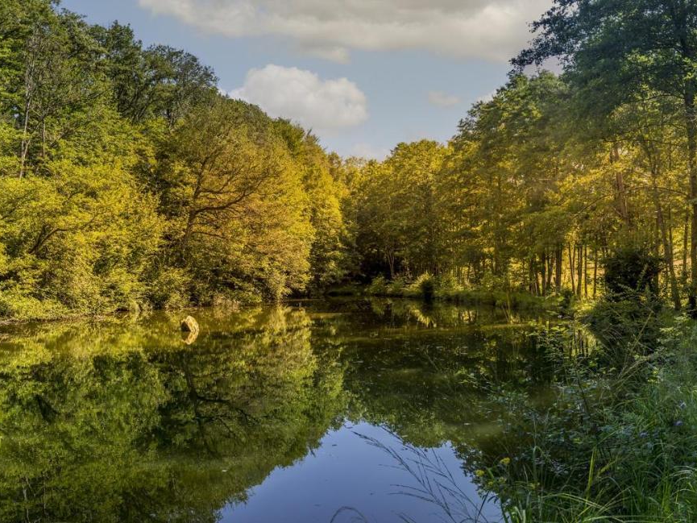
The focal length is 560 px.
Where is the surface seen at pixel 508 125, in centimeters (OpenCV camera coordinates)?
(734, -627, 2611)

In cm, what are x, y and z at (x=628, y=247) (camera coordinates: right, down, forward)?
(838, -41, 1701)

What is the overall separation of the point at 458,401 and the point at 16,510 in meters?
6.89

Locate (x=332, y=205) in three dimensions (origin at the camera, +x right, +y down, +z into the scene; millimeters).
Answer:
(-1287, -4387, 44484)

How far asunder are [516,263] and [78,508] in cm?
2997

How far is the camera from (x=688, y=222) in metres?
24.7

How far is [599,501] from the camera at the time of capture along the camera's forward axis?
15.5 feet

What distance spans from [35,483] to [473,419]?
6.09 m

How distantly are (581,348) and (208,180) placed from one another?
2503 cm

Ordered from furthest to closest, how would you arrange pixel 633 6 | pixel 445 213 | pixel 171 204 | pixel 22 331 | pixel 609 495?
pixel 445 213 > pixel 171 204 > pixel 22 331 > pixel 633 6 > pixel 609 495

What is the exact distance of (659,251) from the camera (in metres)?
25.3

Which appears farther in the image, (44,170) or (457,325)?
(44,170)

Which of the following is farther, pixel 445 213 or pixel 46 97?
pixel 445 213

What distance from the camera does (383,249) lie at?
50.0 meters

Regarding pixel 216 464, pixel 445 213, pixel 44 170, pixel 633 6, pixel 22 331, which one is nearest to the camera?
pixel 216 464

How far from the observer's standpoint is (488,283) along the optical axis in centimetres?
3132

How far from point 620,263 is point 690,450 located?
1243 centimetres

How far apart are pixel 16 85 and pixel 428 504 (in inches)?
1139

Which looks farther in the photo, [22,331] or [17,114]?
[17,114]

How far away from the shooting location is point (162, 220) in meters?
30.1

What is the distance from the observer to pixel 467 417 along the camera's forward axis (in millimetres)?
9036

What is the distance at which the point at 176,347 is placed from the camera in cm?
1733

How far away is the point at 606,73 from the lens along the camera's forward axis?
49.6 feet
